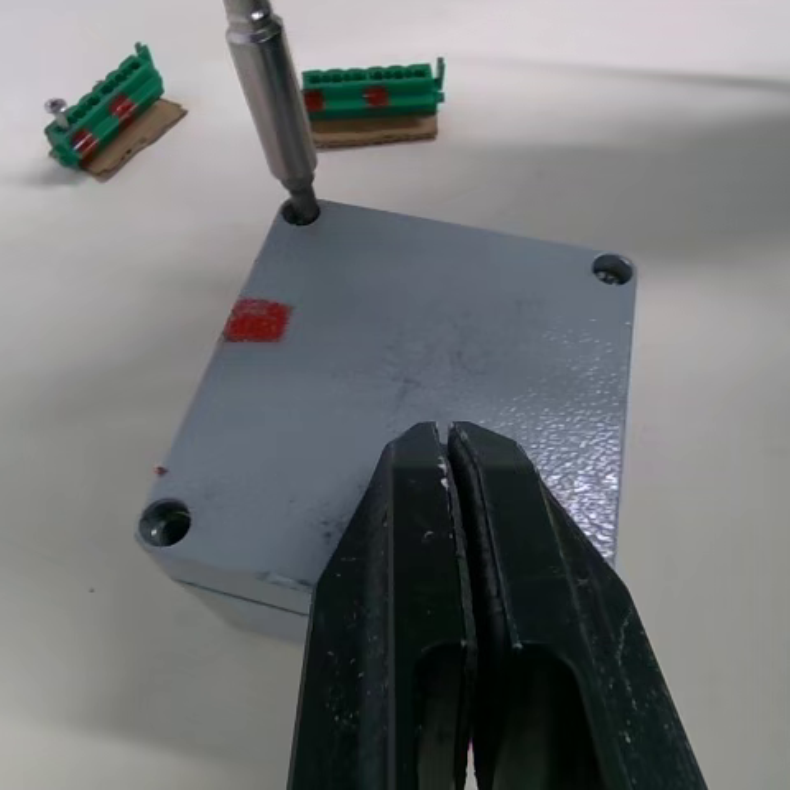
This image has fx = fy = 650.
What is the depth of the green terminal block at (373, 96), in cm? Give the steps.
Actual size ≈ 1.5 cm
Edge pixels: (372, 67), (375, 116)
Apparent size = √((375 - 372)² + (116 - 67)²) = 49 px
Depth = focal length × actual size / apparent size = 650 × 1.5 / 49 = 19.9 cm
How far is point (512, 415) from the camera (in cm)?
10.7
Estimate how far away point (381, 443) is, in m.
0.103
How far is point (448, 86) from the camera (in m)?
0.230
